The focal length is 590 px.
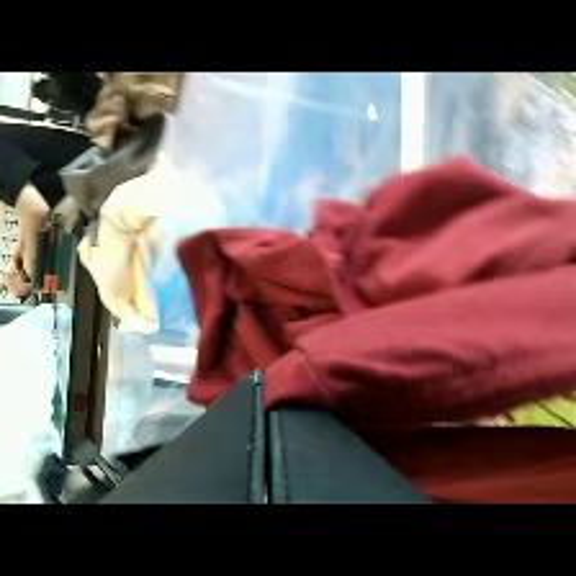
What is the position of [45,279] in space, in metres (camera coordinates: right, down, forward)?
(-0.593, -0.118, 1.701)

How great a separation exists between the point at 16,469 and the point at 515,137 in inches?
50.10

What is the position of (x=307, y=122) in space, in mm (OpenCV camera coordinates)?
(53, -185, 553)

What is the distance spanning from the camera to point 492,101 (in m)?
0.36

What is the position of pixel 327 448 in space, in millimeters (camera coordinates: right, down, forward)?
(15, 25, 116)

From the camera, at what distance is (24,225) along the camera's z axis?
5.614 feet

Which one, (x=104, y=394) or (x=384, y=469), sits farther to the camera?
(x=104, y=394)

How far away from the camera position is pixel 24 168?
1.70 m

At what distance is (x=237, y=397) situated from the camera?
14.1cm

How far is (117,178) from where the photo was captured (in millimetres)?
860

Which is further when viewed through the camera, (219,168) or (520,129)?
(219,168)

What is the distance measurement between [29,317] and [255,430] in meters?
1.50

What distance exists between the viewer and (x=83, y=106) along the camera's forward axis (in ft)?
6.58

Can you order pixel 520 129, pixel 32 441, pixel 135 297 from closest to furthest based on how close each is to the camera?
pixel 520 129 → pixel 135 297 → pixel 32 441

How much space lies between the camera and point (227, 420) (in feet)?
0.42

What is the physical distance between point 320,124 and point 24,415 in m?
1.11

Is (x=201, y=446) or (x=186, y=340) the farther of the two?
(x=186, y=340)

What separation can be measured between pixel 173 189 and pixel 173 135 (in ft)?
0.29

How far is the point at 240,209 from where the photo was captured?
677mm

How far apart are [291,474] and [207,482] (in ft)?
0.06

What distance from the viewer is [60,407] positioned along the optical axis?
142.4cm

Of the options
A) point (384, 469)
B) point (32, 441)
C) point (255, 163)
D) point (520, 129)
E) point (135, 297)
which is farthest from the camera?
point (32, 441)

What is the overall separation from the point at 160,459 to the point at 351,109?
44.1 cm
